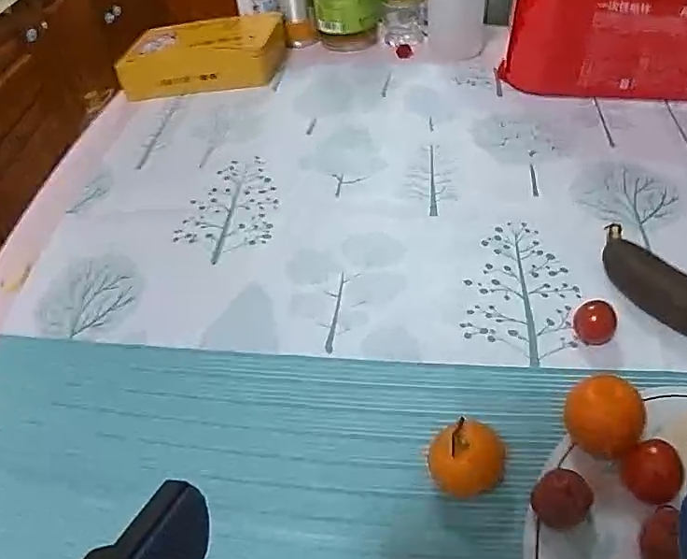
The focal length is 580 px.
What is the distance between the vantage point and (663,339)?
0.324m

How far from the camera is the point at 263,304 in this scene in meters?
0.381

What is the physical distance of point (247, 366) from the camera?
0.348 meters

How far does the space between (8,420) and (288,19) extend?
0.510 meters

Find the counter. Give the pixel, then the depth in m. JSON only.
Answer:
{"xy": [347, 179], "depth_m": 0.458}

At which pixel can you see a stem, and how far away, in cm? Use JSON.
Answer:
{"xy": [457, 436], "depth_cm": 26.6}

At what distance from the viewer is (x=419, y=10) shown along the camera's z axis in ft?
1.898

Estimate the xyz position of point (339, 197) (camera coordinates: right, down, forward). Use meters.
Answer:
(-0.004, -0.063, 0.444)

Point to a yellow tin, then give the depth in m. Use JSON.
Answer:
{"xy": [203, 58], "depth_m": 0.569}

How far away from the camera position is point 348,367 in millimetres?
339

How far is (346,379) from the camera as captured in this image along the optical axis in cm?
33.5

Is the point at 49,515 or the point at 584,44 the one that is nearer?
the point at 49,515

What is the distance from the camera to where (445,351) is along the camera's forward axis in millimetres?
339

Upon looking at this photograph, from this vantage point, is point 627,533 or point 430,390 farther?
point 430,390

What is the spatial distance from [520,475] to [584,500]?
0.041m

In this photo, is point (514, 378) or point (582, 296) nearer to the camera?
point (514, 378)

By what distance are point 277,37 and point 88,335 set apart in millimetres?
385

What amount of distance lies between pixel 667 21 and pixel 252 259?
42.2cm

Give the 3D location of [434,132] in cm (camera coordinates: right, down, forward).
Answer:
(7.8, -13.1, 49.3)

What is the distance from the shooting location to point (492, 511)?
0.884ft
